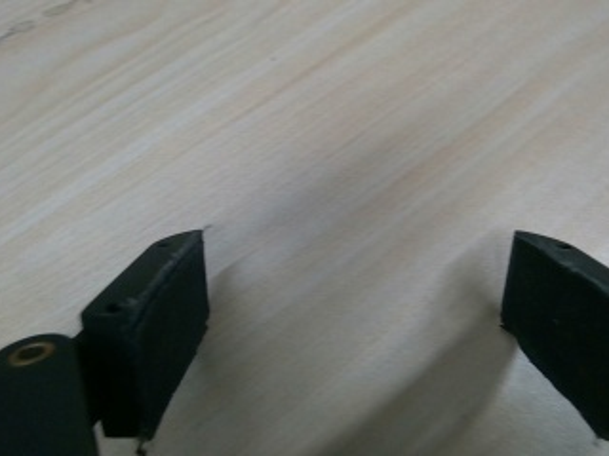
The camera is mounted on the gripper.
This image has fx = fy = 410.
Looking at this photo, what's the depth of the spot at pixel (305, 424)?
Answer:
9.8 cm
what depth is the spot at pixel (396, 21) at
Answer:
14.1 cm
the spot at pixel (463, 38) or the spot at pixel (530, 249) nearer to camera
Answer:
the spot at pixel (530, 249)
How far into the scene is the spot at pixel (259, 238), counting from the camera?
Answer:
11.5 cm
